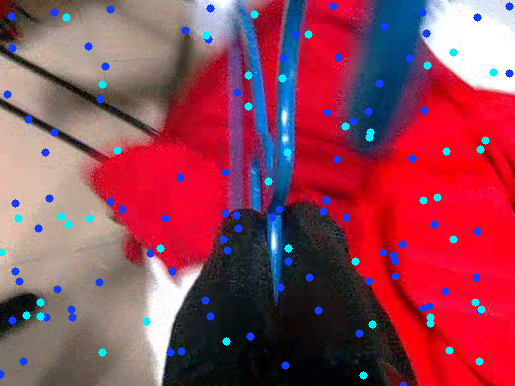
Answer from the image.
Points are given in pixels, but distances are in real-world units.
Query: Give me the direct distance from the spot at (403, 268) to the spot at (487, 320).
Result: 3.2 cm
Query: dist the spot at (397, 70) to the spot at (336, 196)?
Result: 12.8 cm
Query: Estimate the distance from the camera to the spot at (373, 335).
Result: 6.2 cm
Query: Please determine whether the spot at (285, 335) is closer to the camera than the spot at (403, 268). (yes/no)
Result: yes
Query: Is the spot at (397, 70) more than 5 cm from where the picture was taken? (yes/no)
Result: yes
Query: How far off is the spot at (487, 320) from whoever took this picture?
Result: 14.8 cm
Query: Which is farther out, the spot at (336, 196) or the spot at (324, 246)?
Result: the spot at (336, 196)
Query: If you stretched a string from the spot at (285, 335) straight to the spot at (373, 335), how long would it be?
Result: 1.4 cm
